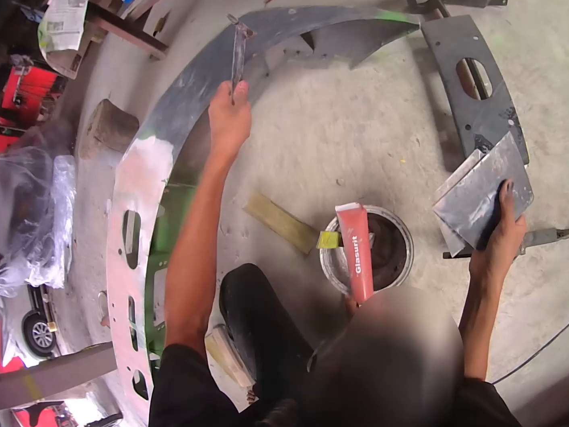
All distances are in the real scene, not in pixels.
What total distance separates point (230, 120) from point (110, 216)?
47.6cm

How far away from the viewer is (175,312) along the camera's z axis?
305 millimetres

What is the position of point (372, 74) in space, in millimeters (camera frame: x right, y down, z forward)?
(244, -407, 603)

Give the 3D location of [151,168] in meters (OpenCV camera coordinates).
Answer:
(-0.306, -0.102, 0.503)

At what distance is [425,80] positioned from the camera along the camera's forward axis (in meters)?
0.54

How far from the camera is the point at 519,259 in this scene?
411 millimetres

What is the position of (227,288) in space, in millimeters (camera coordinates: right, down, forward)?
(-143, 182, 577)

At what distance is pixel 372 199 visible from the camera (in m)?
0.59

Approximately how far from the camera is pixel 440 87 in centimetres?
52.6

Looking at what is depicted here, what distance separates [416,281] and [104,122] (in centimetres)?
132.1

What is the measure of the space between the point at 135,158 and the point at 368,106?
61.7cm

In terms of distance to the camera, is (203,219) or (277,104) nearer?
(203,219)

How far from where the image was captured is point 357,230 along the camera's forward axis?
39.2cm

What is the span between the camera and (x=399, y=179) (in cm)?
56.3

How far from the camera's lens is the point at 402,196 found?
0.56 metres

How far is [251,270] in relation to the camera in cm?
61.1

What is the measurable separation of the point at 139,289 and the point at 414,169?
2.470 feet

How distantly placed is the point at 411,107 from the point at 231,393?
45.18 inches

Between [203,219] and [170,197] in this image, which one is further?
[170,197]

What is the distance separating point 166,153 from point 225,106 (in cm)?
23.3
